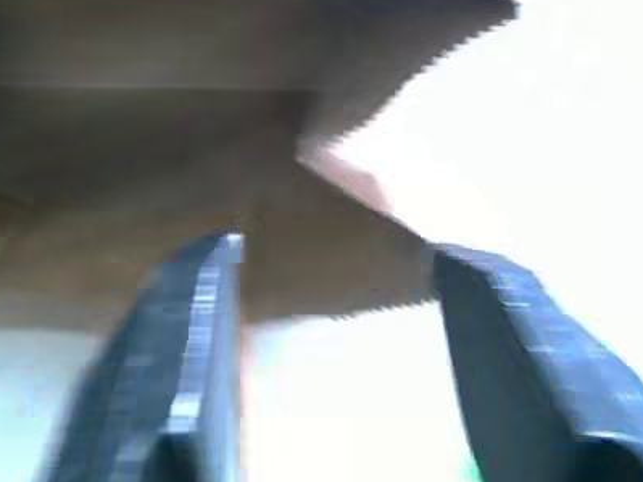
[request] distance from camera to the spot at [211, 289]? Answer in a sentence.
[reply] The spot at [211, 289] appears at a camera distance of 7.6 centimeters.
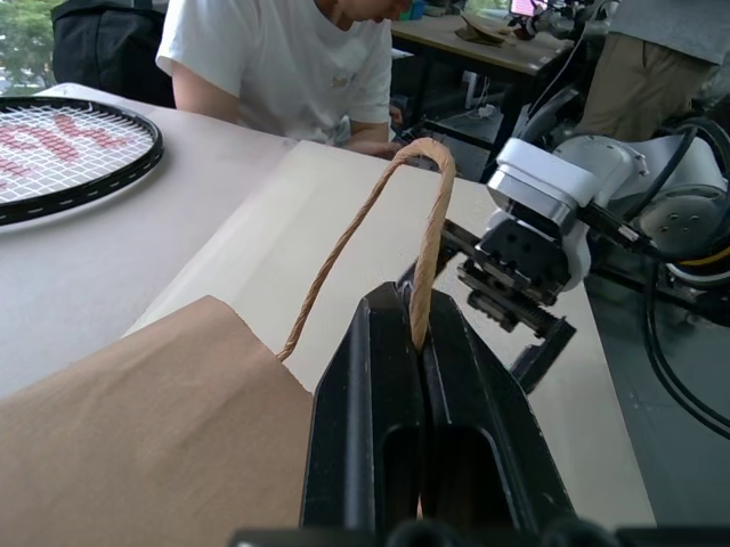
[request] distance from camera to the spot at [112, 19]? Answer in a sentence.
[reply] The spot at [112, 19] appears at a camera distance of 76.9 centimeters.
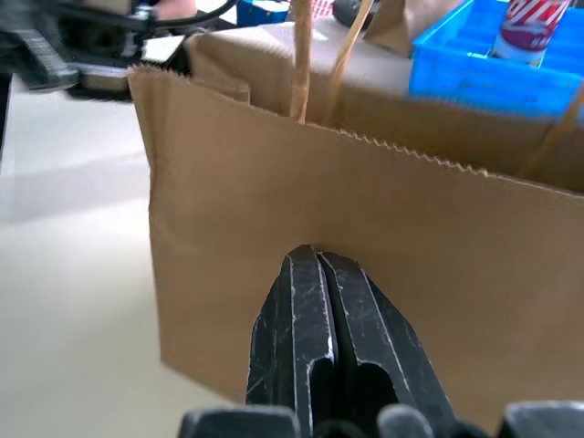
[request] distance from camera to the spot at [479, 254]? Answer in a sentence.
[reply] The spot at [479, 254] appears at a camera distance of 8.8 centimeters.
